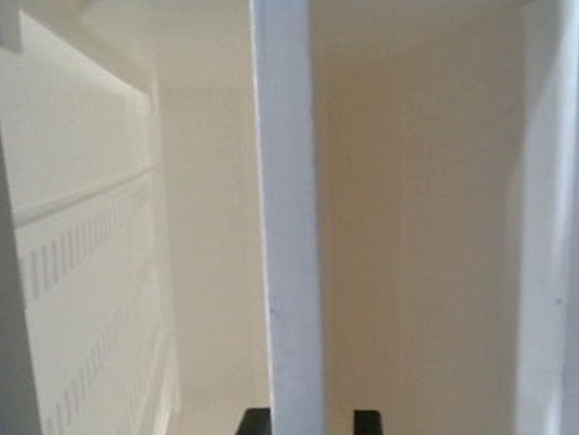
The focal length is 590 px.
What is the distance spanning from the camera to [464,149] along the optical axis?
18.1cm

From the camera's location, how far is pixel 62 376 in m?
0.19

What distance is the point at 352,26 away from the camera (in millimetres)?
185

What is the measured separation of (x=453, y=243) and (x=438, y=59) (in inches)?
2.43

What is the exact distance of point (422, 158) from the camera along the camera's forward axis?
0.715 feet

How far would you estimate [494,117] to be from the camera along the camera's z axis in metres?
0.16

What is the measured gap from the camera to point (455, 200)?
191 mm

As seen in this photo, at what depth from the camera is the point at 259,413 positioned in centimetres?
15.7

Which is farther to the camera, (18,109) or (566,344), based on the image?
(18,109)

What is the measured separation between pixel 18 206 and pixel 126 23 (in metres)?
0.07

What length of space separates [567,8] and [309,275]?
0.08m

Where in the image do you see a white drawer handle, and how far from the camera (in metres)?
(290, 250), 0.121 metres

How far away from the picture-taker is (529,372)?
0.473 feet

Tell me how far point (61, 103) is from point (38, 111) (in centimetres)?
2.5

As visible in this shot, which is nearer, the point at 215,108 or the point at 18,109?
the point at 18,109

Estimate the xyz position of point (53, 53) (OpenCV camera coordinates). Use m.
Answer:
(-0.073, -0.051, 0.193)

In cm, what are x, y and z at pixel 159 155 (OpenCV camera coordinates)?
(-9.7, -4.7, 45.9)

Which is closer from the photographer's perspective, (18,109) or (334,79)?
(18,109)
